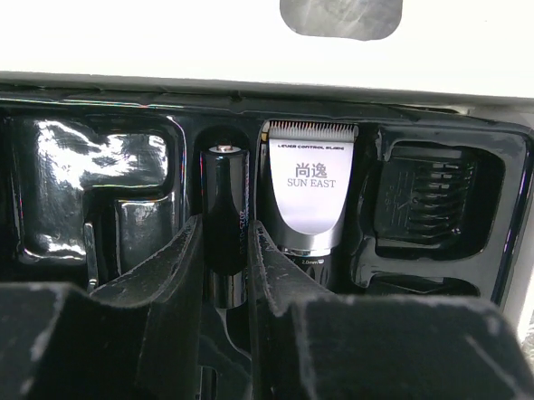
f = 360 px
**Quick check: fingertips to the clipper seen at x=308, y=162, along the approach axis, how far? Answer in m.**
0.027m

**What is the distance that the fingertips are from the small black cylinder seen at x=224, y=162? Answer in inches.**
1.4in

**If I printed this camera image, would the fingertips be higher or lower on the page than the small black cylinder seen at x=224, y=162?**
Lower

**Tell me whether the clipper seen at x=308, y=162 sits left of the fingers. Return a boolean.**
False

